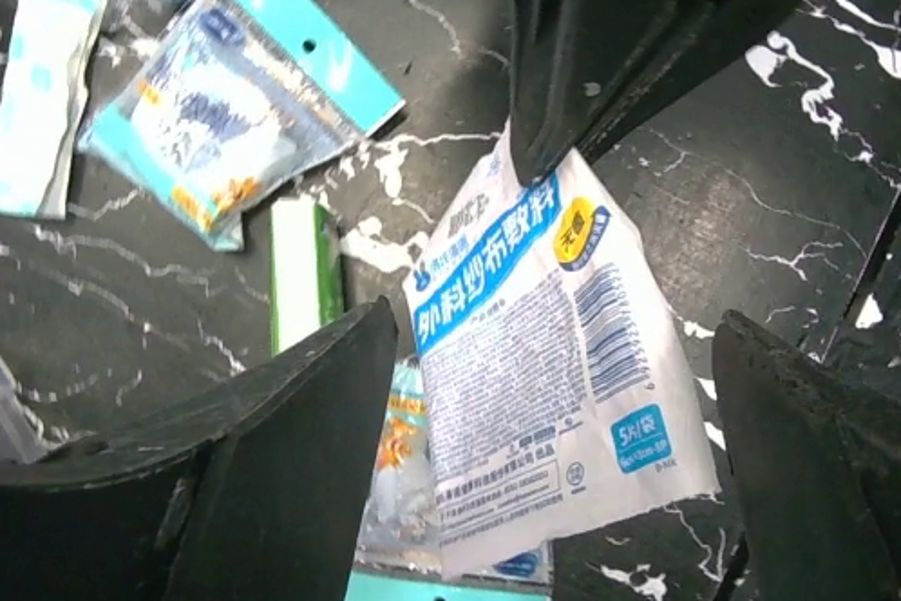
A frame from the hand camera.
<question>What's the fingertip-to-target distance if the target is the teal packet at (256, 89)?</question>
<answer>around 16.9 centimeters</answer>
